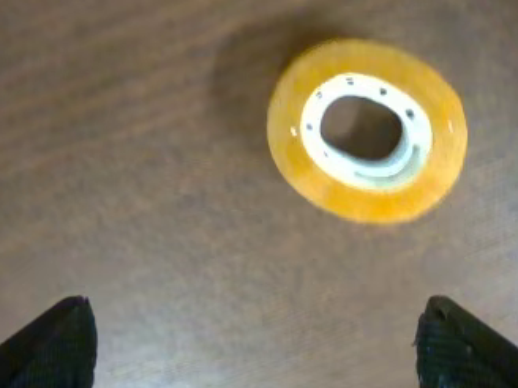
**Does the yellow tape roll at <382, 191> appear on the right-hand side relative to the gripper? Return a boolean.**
true

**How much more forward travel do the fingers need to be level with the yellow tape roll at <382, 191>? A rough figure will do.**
Approximately 2 in.

